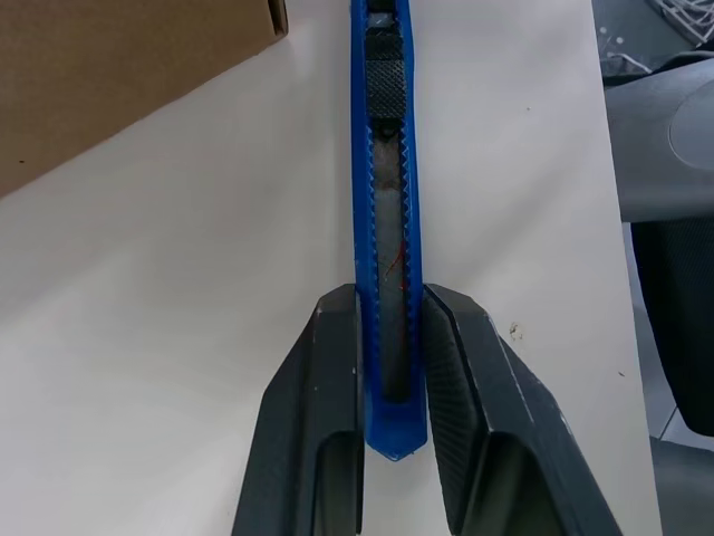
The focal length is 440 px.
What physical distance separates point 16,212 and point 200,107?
0.06 metres

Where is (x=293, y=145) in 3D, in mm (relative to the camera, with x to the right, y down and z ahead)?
(-16, -32, 114)

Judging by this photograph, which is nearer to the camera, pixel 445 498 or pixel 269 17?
pixel 445 498

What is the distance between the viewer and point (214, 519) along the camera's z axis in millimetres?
102

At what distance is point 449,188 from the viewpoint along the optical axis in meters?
0.12

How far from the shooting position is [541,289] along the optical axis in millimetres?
117

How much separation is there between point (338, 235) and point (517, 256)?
0.05 metres

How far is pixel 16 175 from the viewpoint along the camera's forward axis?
10.5 cm

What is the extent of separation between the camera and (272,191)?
0.367 ft

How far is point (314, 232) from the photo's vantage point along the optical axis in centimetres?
11.0

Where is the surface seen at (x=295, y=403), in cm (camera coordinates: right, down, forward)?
(-0.9, 1.9, 6.4)

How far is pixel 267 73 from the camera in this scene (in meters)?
0.12

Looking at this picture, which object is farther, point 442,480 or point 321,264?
point 321,264

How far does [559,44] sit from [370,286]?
0.10 meters

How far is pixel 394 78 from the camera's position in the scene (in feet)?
0.33

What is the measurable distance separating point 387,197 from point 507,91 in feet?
0.20

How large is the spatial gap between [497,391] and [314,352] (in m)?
0.03

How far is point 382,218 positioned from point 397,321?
0.02 metres

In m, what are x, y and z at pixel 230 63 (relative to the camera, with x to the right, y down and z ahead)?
(-0.033, -0.053, 0.113)

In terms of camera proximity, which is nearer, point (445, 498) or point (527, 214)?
point (445, 498)

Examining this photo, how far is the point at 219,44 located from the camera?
0.10 metres
